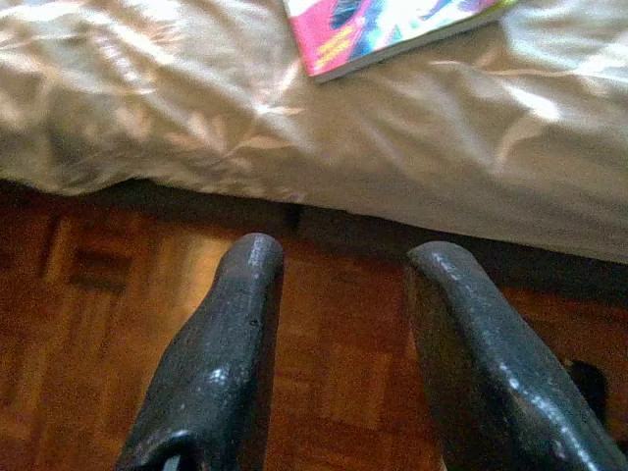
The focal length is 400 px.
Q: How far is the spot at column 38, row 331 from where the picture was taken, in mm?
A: 828 mm
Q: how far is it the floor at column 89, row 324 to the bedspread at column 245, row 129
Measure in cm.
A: 70.6 cm
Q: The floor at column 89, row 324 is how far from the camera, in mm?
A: 812 mm
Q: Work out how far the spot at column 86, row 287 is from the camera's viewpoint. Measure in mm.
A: 822 mm
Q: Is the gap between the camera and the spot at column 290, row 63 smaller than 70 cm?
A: yes
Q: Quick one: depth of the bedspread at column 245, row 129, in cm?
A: 31.0 cm
